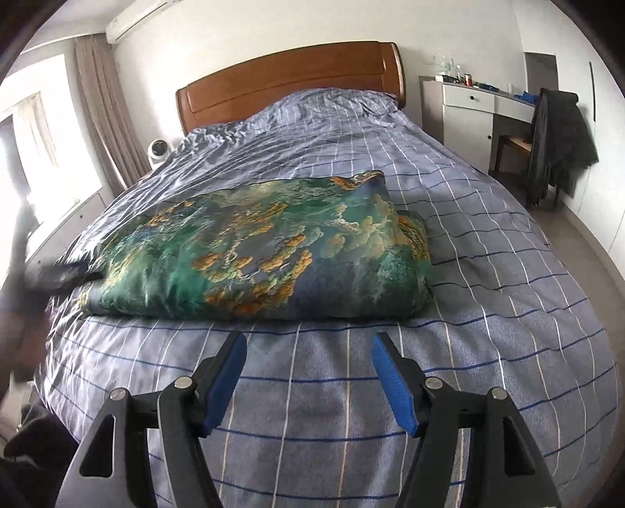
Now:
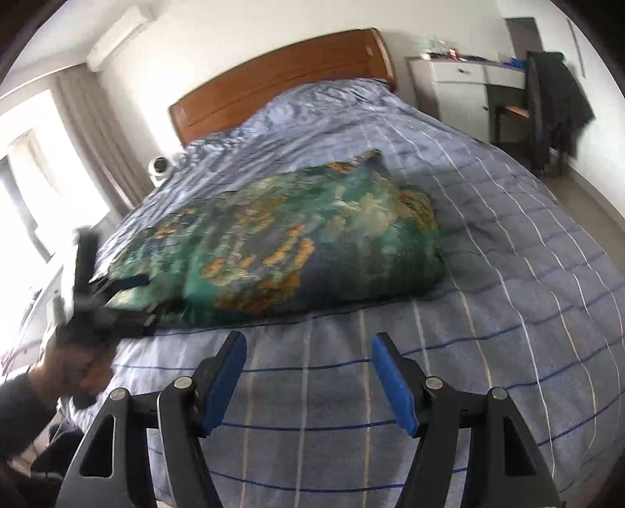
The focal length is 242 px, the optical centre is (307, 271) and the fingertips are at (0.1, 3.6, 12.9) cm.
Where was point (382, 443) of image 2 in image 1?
[358, 457]
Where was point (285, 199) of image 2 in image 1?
[285, 206]
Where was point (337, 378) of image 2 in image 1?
[320, 393]
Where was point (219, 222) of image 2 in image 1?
[216, 218]
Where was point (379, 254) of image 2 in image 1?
[373, 276]
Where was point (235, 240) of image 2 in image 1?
[232, 239]
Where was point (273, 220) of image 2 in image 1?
[272, 225]
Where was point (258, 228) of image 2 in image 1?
[256, 231]
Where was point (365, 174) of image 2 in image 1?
[366, 195]
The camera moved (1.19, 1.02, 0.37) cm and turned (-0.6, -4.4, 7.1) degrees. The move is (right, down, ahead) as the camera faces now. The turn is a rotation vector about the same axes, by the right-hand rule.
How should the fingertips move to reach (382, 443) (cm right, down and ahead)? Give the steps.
In image 1: (358, 457)
Lens distortion: too large to triangulate
Estimated depth ~ 12.1 cm
Right of the camera ~ 4.8 cm
Down from the camera ~ 11.1 cm
Offset = (right, down, depth) - fingertips = (4.8, 11.1, 12.1) - (0.1, 3.6, 12.9) = (4.7, 7.5, -0.8) cm
Between the fingers? no
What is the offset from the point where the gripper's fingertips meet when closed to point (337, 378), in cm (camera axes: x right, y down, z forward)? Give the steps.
In image 1: (320, 393)
Lens distortion: too large to triangulate
Estimated depth ~ 16.7 cm
Right of the camera ~ 2.2 cm
Down from the camera ~ 8.0 cm
Offset = (right, down, depth) - fingertips = (2.2, 8.0, 16.7) - (0.1, 3.6, 12.9) = (2.1, 4.4, 3.8) cm
Between the fingers? no
